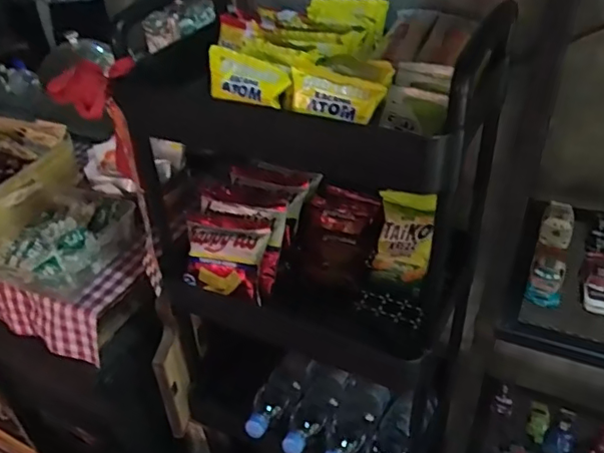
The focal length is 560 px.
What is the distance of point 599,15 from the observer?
65.5 cm

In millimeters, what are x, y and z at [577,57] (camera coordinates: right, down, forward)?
(336, -206, 684)

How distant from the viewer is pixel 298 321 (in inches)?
41.99

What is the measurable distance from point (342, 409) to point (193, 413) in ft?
0.968

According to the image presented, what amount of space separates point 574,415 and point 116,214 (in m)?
0.835

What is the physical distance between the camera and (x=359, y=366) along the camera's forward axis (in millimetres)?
1025

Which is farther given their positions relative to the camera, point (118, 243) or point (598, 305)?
point (118, 243)

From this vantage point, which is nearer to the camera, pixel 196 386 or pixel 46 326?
pixel 46 326

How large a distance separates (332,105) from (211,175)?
0.653 m

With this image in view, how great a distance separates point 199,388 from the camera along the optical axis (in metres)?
1.062

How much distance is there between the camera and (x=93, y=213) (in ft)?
3.159

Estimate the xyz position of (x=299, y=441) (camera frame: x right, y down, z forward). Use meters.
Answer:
(-0.003, 0.339, 0.884)

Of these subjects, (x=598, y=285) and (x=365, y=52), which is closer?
(x=598, y=285)

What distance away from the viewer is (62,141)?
1.059 metres

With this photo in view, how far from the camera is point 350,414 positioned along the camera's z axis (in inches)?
37.31

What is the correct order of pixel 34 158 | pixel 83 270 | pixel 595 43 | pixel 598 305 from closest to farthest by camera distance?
pixel 598 305
pixel 595 43
pixel 83 270
pixel 34 158

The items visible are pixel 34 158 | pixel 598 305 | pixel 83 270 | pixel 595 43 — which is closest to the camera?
pixel 598 305

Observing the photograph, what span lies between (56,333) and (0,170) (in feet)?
1.045

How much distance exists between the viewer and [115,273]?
926 millimetres

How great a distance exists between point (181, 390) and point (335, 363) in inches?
11.16

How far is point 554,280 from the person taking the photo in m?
0.617

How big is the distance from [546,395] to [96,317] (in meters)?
0.750

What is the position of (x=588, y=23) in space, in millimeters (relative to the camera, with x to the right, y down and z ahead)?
(339, -240, 663)
